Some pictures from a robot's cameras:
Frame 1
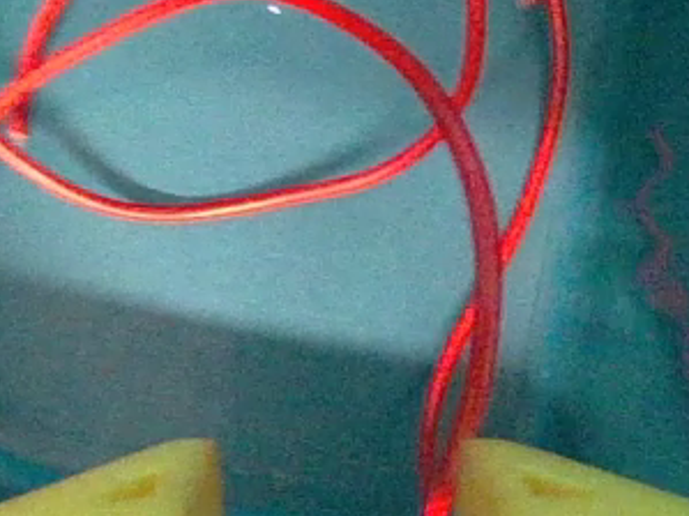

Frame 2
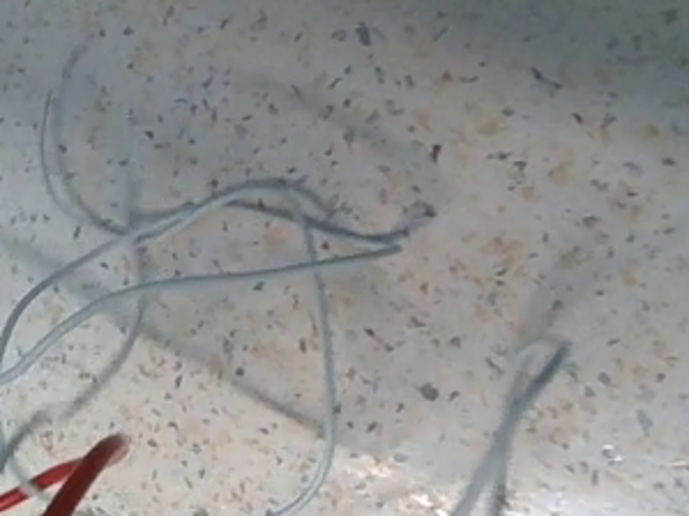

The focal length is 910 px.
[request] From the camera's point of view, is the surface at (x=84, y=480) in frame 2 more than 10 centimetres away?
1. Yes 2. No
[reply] 1
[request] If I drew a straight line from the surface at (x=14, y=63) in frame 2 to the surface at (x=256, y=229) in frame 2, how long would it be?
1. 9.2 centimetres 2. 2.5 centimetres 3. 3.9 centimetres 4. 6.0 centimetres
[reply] 1
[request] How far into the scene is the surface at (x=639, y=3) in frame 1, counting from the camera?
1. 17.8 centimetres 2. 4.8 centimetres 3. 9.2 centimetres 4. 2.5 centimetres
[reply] 1
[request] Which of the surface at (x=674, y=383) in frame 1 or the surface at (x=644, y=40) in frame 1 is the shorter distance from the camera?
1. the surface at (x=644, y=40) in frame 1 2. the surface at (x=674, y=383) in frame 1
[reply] 2
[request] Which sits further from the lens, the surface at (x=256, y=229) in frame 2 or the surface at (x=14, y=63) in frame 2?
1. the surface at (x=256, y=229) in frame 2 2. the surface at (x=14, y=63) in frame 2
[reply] 2
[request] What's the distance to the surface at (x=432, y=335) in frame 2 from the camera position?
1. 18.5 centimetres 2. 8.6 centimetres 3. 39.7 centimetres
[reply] 1
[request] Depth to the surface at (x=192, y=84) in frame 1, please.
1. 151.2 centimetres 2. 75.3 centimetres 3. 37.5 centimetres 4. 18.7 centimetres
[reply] 4
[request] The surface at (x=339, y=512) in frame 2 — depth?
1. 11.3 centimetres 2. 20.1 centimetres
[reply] 2
